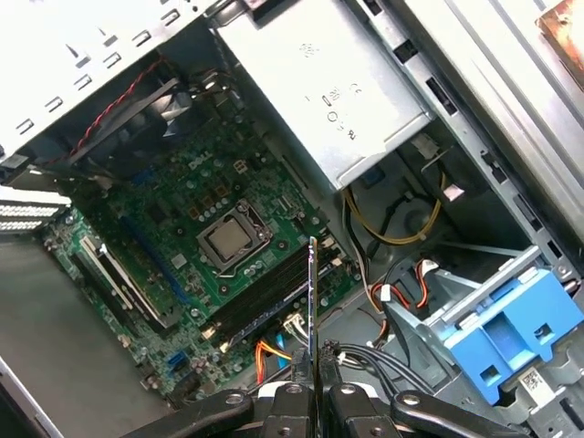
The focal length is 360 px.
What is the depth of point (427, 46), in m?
0.22
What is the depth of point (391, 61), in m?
0.23
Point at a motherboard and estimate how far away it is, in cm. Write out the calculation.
Pixel: (187, 253)
Endpoints: (99, 313), (292, 177)
Apparent span = √((292 − 99)² + (313 − 177)²) = 236 px
Physical span ≈ 24.5 cm
Distance = focal length × physical span / apparent span = 360 × 24.5 / 236 = 37.4 cm
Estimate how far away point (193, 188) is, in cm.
37.2
